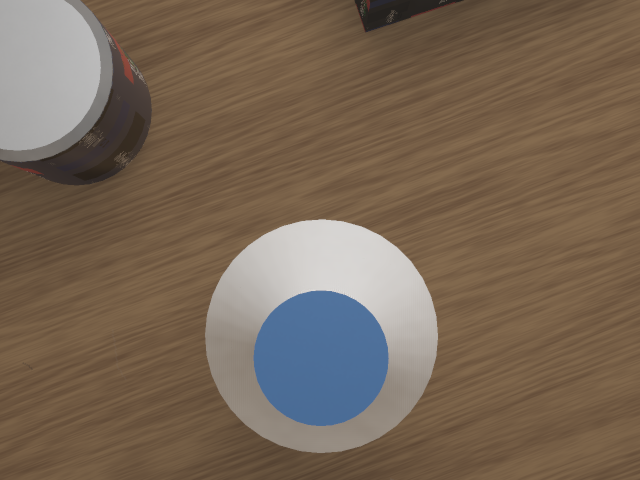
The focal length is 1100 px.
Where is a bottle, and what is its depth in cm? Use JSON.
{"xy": [321, 336], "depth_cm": 24.4}
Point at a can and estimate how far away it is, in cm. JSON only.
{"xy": [67, 94], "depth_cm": 43.9}
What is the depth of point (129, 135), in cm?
50.7
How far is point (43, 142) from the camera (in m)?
0.438
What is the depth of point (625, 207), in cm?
54.7
